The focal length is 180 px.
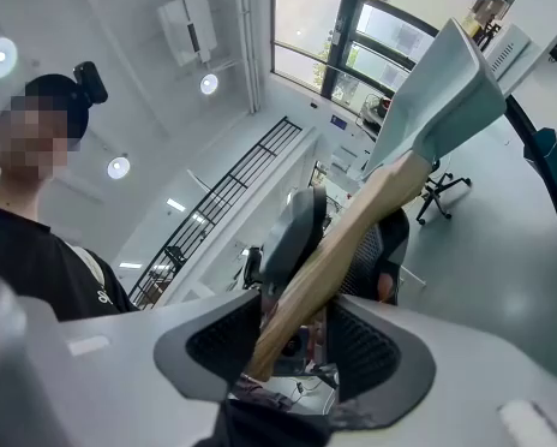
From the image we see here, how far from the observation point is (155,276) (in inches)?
188.75

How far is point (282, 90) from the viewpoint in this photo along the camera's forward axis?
4375 mm

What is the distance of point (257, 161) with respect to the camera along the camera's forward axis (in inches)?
197.07

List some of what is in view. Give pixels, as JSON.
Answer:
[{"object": "pan", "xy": [443, 99]}]

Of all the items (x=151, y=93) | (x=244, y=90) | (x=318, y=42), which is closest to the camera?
(x=318, y=42)

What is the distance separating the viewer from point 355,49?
2475 millimetres

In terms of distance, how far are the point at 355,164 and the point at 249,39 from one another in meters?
4.377

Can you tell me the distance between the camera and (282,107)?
4.955 metres

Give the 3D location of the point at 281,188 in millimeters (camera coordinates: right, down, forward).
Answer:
(86, -1090, 5480)

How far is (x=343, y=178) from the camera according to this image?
5283mm

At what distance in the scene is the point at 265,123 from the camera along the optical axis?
532.1 centimetres

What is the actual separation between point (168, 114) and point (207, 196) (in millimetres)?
2668

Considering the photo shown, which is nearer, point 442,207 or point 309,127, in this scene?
point 442,207

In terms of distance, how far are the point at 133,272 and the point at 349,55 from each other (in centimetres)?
1012.4

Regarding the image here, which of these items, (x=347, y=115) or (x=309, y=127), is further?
(x=309, y=127)

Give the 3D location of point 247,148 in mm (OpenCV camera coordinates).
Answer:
(-952, -2248, 5147)

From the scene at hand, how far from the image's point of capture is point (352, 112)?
3860 mm

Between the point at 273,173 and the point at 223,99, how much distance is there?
328.9cm
